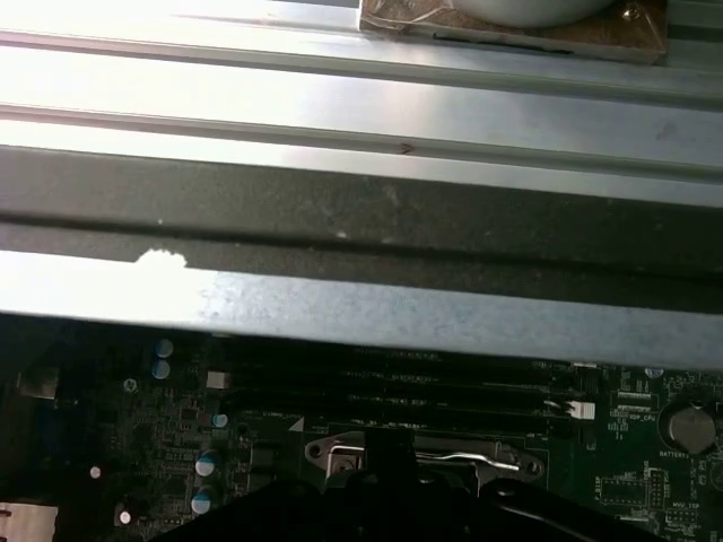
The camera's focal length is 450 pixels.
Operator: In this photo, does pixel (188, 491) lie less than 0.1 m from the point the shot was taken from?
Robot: no
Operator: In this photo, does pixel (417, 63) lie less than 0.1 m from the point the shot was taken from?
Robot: no
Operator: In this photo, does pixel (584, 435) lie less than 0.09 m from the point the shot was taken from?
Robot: no
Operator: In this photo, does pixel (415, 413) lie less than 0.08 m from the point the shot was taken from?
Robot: no
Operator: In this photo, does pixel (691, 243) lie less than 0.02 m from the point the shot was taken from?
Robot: no
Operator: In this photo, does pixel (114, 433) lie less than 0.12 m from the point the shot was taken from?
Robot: no
